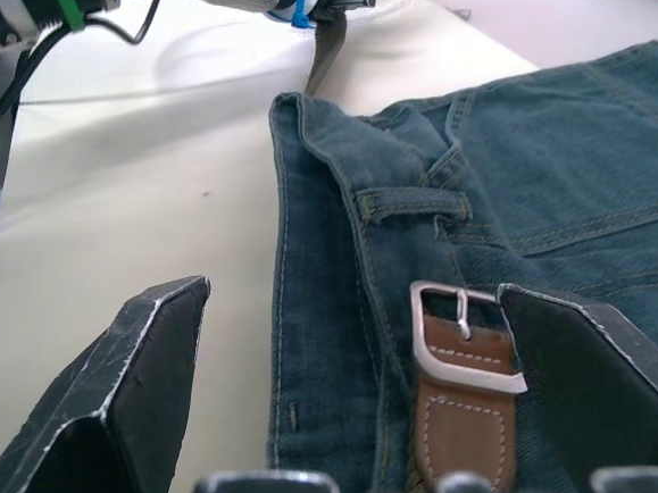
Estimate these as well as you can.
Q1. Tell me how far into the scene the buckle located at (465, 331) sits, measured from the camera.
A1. 14.9 centimeters.

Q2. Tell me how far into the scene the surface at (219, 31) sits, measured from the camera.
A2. 40.4 centimeters.

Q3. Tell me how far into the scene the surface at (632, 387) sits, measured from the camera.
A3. 6.4 centimeters.

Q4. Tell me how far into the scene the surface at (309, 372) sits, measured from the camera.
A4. 16.0 centimeters.

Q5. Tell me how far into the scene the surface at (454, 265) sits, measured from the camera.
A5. 17.8 centimeters.

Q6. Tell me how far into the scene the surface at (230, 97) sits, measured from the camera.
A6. 32.2 centimeters.

